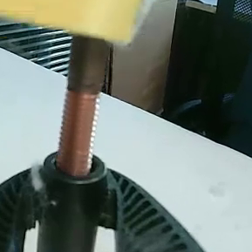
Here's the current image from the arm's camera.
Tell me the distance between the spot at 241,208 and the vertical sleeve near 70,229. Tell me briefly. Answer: ~30.5 cm
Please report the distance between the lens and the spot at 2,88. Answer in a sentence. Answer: The depth is 52.7 cm.
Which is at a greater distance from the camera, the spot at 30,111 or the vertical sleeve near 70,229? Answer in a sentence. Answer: The spot at 30,111 lies farther out.
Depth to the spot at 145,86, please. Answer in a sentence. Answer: I'd say 139.0 cm.
